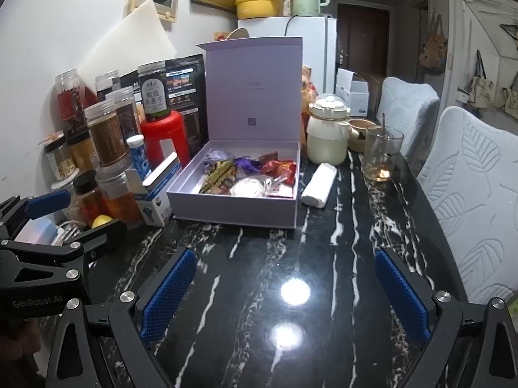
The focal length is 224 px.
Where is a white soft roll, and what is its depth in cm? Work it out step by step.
Position in the image: (319, 185)
Edge pixels: (309, 182), (330, 190)
Apparent size = sqrt((330 - 309)**2 + (190 - 182)**2) = 22 px
True size ~ 4.4 cm
Depth = focal length * true size / apparent size = 224 * 4.4 / 22 = 44.8 cm
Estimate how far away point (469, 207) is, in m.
0.33
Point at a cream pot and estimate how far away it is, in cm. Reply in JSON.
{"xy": [326, 132], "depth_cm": 46.6}
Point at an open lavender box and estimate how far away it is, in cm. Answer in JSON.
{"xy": [232, 211], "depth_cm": 34.9}
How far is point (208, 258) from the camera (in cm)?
30.3
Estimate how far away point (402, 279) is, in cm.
8.2
